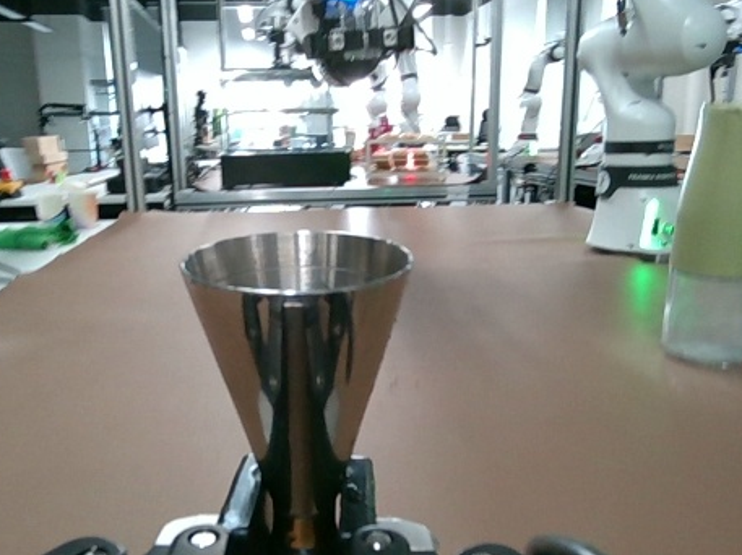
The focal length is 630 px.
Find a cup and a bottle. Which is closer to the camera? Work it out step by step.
Cup: pixel (294, 344), depth ≈ 11.4 cm
Bottle: pixel (716, 229), depth ≈ 54.7 cm
Compare the depths: 11.4 < 54.7
Answer: cup
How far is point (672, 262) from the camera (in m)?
0.591
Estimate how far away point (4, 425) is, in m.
0.479
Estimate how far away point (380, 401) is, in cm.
51.4
